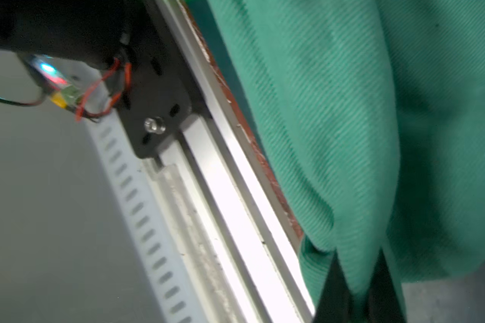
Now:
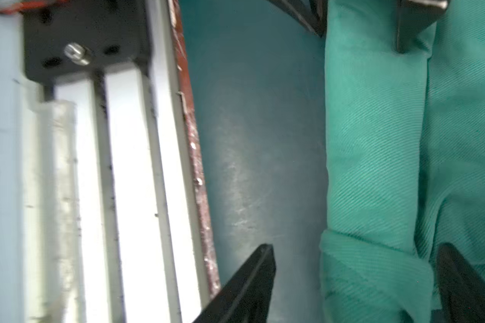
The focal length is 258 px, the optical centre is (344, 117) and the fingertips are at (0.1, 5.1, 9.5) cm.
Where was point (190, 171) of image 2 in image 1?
[271, 189]
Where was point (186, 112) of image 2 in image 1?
[250, 141]
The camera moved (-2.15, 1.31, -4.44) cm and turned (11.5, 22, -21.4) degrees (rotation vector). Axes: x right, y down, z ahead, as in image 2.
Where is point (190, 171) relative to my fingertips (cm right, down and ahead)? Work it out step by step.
In image 1: (271, 189)
Lens distortion: small
Without the rotation = (271, 189) rotated by (-11.5, -22, 21.4) degrees = (90, 209)
Parallax in x = 90 - 190 = -100 px
Pixels from centre = 90 - 344 = -254 px
Depth = (focal length × move right - pixels from centre × move ahead) / parallax = (258 × (-2.15) - (-254) × (-4.44)) / (-100) = (-554.7 - 1127.76) / (-100) = -1682.46 / (-100) = 16.8 cm
Right of the camera ≈ -10.1 cm
Down from the camera ≈ 3.3 cm
Offset = (right, down, depth) - fingertips = (-10.1, 3.3, 16.8) - (0.1, 5.1, 9.5) = (-10.2, -1.8, 7.3) cm
Would closing now pinch that exact spot? no
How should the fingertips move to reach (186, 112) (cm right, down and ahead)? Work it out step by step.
In image 1: (250, 141)
Lens distortion: small
Without the rotation = (250, 141) rotated by (-11.5, -22, 21.4) degrees = (94, 138)
Parallax in x = 94 - 186 = -92 px
Pixels from centre = 94 - 344 = -250 px
Depth = (focal length × move right - pixels from centre × move ahead) / parallax = (258 × (-2.15) - (-250) × (-4.44)) / (-92) = (-554.7 - 1110) / (-92) = -1664.7 / (-92) = 18.1 cm
Right of the camera = (x - centre x) × depth / focal length = (186 - 344) × 18.1 / 258 = -11.1 cm
Down from the camera = (y - centre y) × depth / focal length = (112 - 117) × 18.1 / 258 = -0.4 cm
Offset = (right, down, depth) - fingertips = (-11.1, -0.4, 18.1) - (0.1, 5.1, 9.5) = (-11.2, -5.5, 8.6) cm
Would closing now pinch that exact spot? no
